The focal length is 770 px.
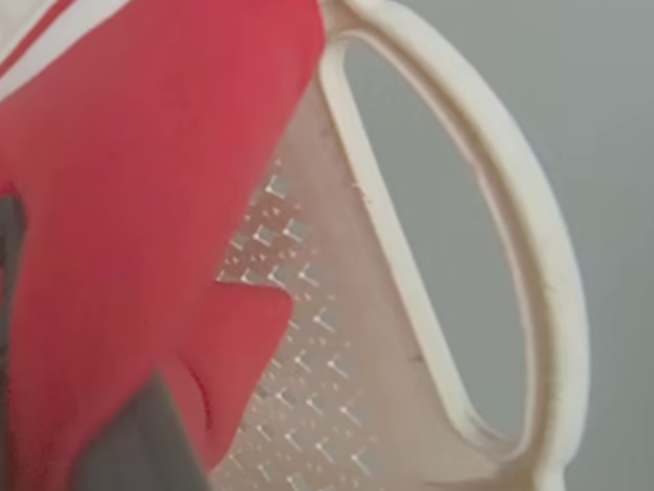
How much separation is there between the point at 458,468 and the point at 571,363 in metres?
0.044

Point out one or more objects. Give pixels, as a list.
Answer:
- clothes (91, 82)

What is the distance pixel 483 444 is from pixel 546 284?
4.5cm

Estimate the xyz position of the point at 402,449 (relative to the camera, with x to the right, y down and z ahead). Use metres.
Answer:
(0.017, 0.053, 0.223)

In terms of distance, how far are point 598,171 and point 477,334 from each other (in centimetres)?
10.3

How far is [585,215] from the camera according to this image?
16.43 inches

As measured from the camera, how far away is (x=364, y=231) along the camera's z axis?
21.3 centimetres

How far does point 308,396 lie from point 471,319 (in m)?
0.148

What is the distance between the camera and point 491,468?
20.2 centimetres

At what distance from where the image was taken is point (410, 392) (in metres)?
0.219

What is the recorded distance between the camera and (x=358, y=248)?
8.53 inches

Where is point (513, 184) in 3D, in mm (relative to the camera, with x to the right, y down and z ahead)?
(36, -13, 177)

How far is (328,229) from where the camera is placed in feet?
0.726

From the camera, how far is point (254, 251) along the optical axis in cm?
24.4

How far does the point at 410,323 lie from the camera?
21.3cm
